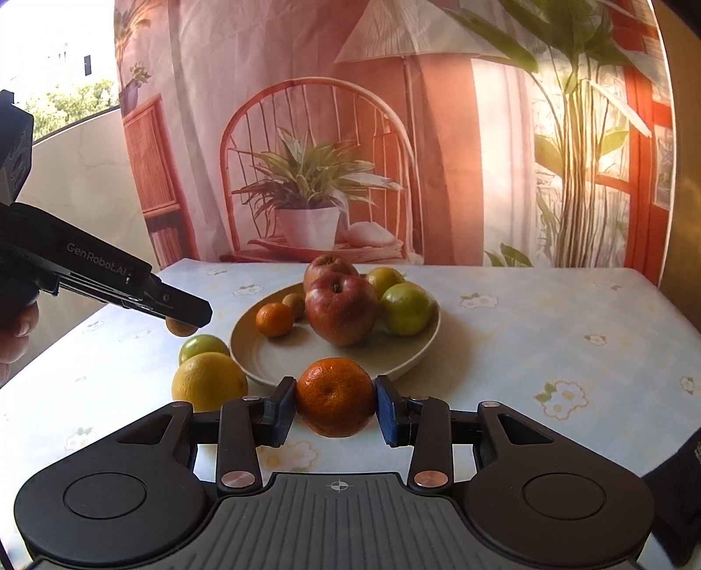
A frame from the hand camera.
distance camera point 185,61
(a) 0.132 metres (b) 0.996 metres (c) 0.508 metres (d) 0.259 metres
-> (c)
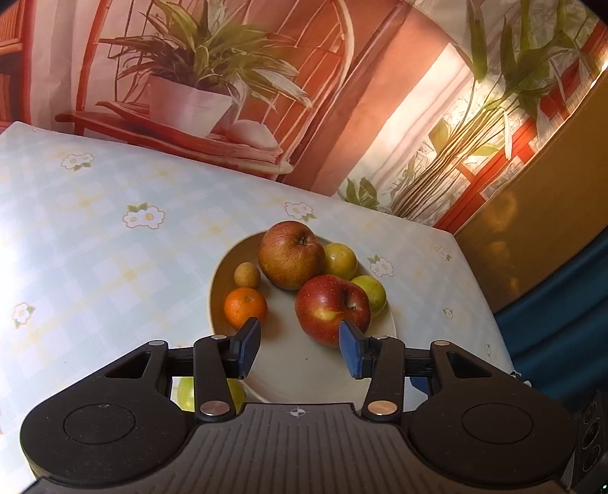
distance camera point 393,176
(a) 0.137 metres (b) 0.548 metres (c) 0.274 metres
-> (b)
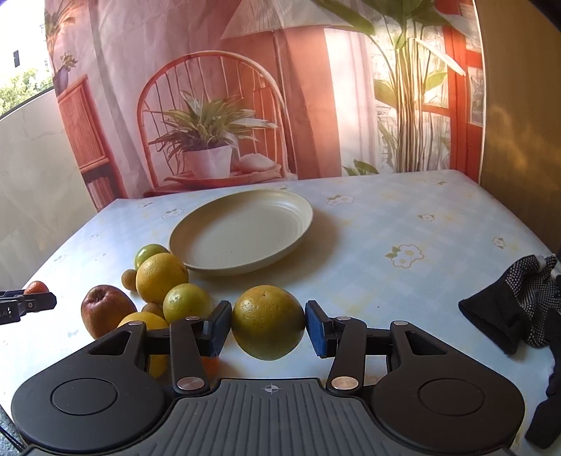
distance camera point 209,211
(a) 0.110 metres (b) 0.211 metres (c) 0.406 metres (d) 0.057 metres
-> (c)
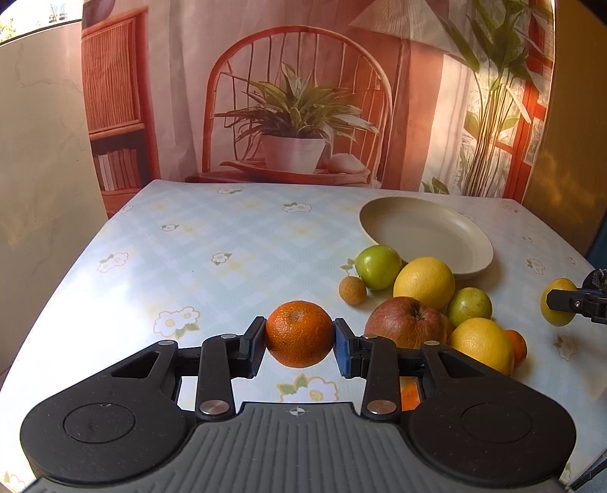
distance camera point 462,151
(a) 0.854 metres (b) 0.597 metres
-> (b)
